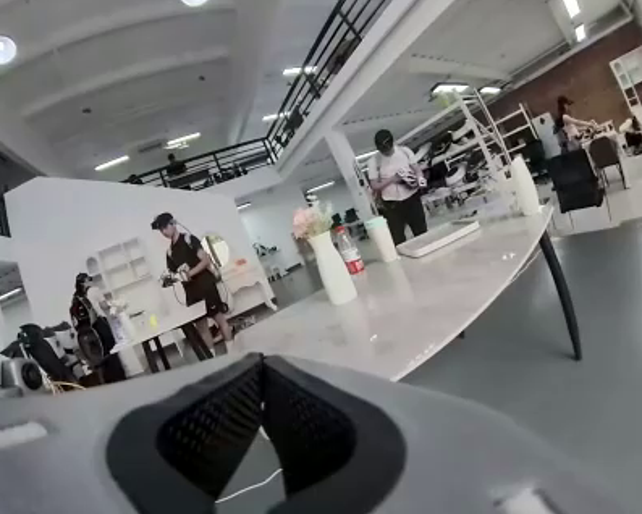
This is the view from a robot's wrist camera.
* **depth reading for point x=238, y=223:** 3.97 m
* **the vase seen at x=333, y=270 depth estimate:** 0.80 m
* **distant one of point x=204, y=180, point x=256, y=18:** point x=204, y=180
